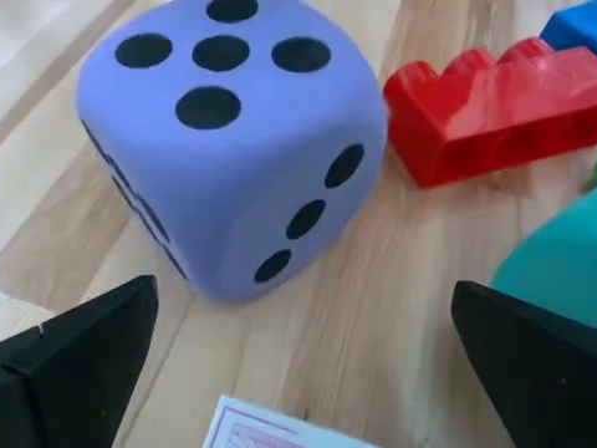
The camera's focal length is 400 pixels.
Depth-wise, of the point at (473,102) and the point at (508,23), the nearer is the point at (473,102).
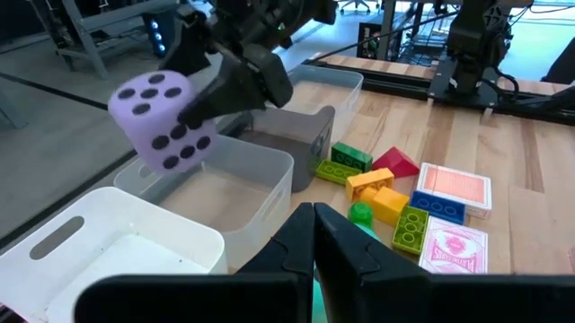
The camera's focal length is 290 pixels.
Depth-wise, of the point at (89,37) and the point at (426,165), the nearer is the point at (426,165).
